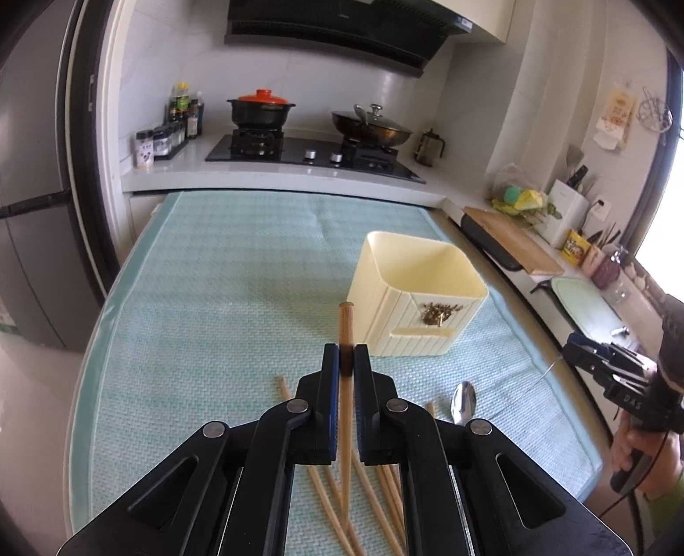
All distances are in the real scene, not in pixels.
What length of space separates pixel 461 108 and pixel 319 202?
0.894 meters

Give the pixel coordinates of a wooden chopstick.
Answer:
[346,326]

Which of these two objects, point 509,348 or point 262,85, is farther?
point 262,85

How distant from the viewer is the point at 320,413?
75mm

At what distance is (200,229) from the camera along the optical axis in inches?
20.06

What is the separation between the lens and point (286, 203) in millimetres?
662

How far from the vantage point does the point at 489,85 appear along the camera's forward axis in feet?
2.630

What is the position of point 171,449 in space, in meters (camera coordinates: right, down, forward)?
(-0.180, 0.179, 0.201)

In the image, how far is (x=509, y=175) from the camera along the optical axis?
0.883 metres

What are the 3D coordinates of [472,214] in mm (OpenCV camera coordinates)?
(396, -194, 742)

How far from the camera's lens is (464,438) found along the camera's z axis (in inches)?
2.40

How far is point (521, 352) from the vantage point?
428mm

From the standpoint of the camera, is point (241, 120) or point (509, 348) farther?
point (241, 120)

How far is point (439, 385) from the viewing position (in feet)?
1.127

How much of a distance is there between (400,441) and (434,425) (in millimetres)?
11

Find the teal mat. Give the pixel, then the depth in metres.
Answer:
[214, 265], 0.435 metres

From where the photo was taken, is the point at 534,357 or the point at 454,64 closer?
the point at 534,357

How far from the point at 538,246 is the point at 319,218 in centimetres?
66.5

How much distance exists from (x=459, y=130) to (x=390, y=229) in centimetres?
76.9
